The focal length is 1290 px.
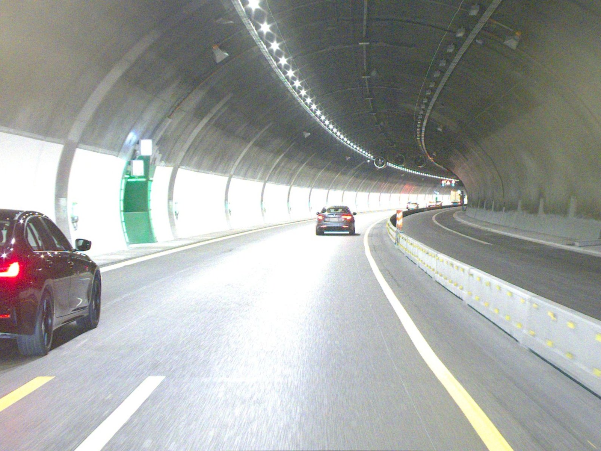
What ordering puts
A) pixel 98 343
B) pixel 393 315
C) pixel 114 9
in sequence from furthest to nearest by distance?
pixel 114 9
pixel 393 315
pixel 98 343

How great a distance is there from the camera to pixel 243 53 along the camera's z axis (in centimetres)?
4500

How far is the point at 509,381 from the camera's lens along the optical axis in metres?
11.1

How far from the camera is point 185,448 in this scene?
7950mm

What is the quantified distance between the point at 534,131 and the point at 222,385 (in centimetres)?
5147

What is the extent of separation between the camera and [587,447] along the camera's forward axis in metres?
8.12

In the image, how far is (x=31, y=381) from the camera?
36.0 feet

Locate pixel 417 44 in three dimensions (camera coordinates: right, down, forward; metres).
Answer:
(4.94, -7.58, 54.27)

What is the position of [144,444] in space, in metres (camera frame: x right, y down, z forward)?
(-0.98, 1.37, 8.11)

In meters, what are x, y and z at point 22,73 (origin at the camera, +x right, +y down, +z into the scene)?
(-5.57, -3.03, 25.90)

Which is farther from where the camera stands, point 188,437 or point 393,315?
point 393,315

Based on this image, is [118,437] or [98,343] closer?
[118,437]

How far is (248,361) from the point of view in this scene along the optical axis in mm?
12468

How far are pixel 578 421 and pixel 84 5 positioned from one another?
19167mm

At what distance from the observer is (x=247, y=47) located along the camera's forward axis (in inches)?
1737

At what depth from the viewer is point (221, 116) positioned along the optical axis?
5446 centimetres

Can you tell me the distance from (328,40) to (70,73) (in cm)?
2292

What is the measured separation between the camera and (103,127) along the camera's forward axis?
35510 millimetres

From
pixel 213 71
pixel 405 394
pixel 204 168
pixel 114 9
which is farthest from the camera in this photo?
pixel 204 168

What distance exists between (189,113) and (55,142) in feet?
53.4

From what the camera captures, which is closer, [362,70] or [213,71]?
[213,71]

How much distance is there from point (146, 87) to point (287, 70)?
60.1 ft

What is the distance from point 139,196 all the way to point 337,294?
92.2 ft
